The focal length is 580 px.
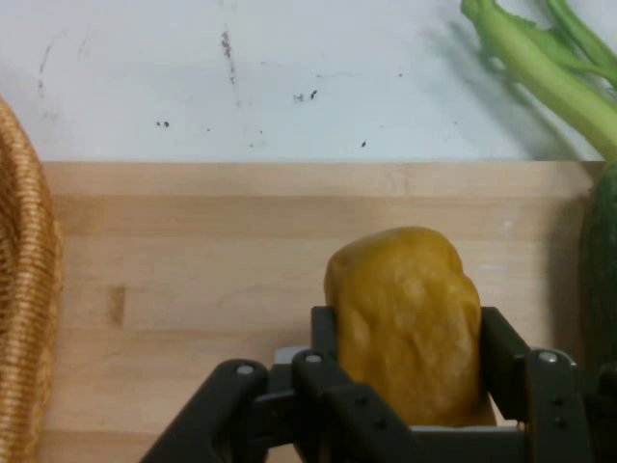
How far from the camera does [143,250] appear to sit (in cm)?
30.4

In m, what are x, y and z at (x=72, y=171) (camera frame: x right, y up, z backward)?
(-0.130, 0.033, -0.323)

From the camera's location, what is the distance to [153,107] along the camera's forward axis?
35.0 centimetres

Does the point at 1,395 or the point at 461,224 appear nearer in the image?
the point at 1,395

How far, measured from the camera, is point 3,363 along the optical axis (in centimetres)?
20.9

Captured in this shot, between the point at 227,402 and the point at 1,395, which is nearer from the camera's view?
the point at 227,402

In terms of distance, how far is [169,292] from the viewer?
0.29m

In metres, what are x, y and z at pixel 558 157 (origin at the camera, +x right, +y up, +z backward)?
(0.136, 0.040, -0.321)

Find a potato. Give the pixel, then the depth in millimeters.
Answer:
[404, 318], 164 millimeters

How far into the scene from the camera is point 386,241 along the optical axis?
181 millimetres

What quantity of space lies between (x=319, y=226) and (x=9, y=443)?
16.6 centimetres

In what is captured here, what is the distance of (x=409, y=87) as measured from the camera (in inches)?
13.52

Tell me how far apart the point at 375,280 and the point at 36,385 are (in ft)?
0.48

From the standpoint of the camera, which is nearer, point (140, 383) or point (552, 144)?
point (140, 383)

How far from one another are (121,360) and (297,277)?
9.4cm

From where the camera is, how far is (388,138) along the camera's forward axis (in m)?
0.33

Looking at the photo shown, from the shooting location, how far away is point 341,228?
301 millimetres

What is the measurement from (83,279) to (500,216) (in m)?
0.21
